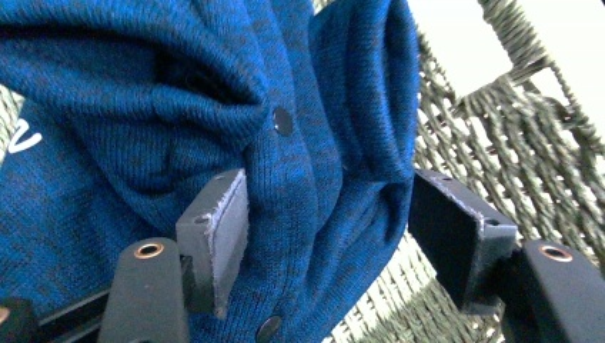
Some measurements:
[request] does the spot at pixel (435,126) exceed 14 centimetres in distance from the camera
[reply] yep
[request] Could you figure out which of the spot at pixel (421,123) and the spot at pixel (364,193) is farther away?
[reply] the spot at pixel (421,123)
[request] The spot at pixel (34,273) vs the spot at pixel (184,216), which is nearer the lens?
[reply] the spot at pixel (184,216)
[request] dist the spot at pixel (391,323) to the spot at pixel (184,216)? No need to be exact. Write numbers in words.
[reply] seventeen centimetres
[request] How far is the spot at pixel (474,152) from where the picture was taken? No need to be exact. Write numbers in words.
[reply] eighteen centimetres
